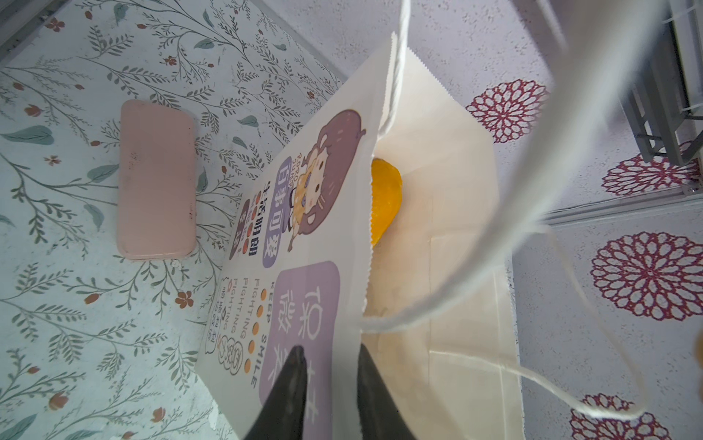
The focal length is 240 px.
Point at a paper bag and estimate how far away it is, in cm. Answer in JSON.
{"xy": [296, 280], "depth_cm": 13.8}
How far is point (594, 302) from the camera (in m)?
0.678
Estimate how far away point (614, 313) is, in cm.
64.4
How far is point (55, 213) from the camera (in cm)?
23.9
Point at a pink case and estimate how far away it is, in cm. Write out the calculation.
Position in the image: (157, 142)
Opposite edges: (156, 104), (156, 258)
Apparent size = 258 - 104 = 154 px
Real size: about 16.3 cm
Distance from the camera = focal length * real size / apparent size = 240 * 16.3 / 154 = 25.4 cm
